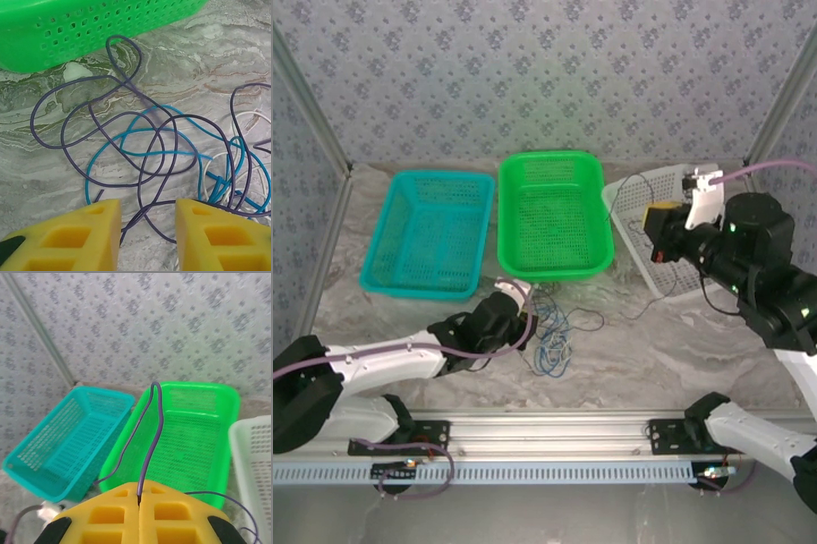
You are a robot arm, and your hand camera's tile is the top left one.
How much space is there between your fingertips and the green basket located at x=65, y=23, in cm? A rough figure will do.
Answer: 11
